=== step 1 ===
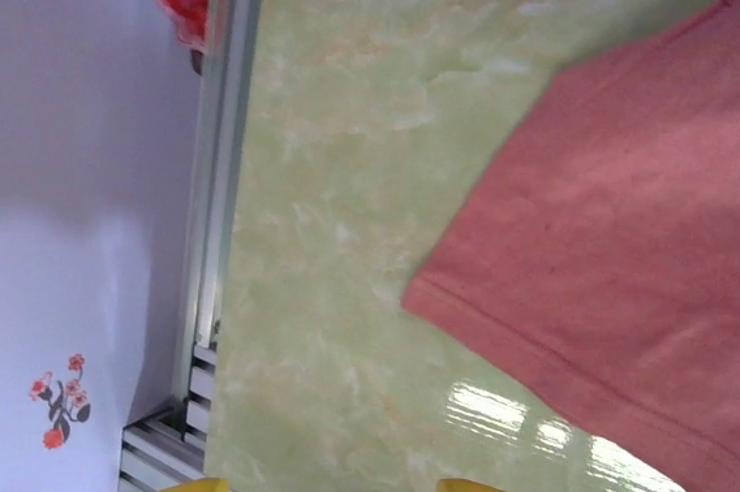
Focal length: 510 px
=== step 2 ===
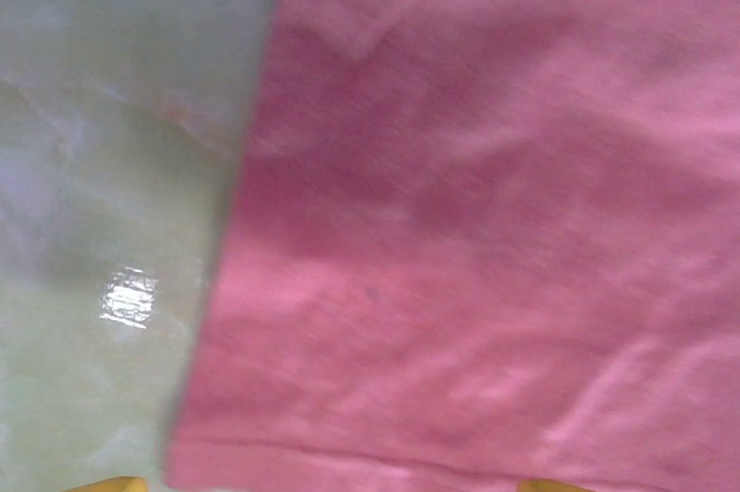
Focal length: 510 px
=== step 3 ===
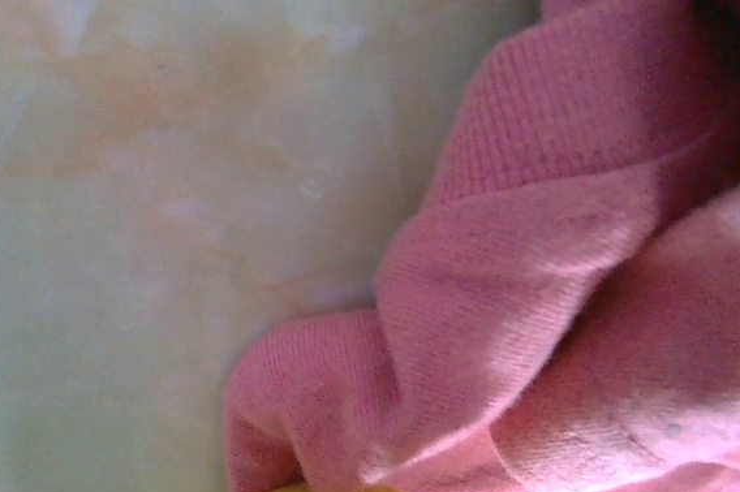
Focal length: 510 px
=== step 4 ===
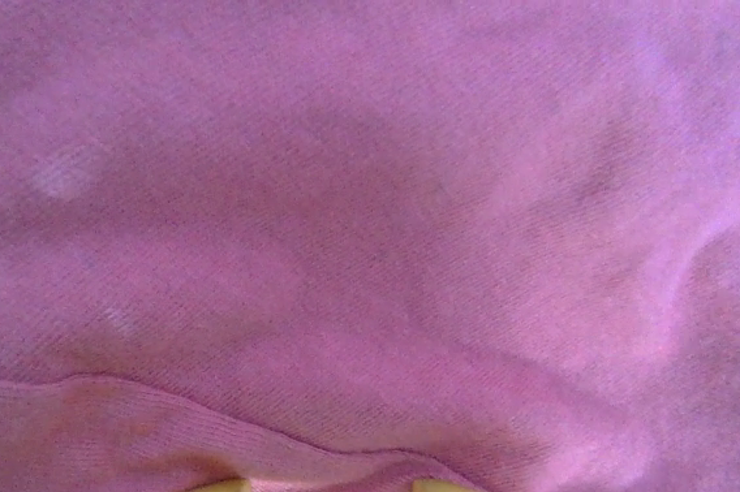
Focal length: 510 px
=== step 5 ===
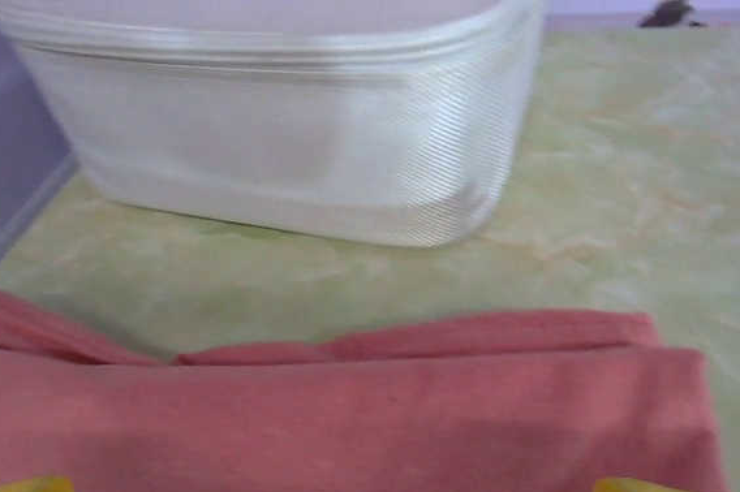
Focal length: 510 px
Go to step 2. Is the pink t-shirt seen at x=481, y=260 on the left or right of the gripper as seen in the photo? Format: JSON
{"result": "right"}
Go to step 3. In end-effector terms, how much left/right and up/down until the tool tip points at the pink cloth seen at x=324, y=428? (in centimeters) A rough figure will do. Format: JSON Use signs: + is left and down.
{"left_cm": 0, "down_cm": -2}
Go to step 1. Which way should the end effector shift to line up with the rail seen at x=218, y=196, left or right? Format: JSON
{"result": "left"}
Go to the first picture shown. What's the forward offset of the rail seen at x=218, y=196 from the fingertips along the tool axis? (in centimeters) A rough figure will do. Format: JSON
{"result_cm": 27}
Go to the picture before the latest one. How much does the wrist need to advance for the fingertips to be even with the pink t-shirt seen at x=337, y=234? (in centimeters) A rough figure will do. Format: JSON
{"result_cm": 1}
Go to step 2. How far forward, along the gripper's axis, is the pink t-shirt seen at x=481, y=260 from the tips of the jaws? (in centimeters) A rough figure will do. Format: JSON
{"result_cm": 5}
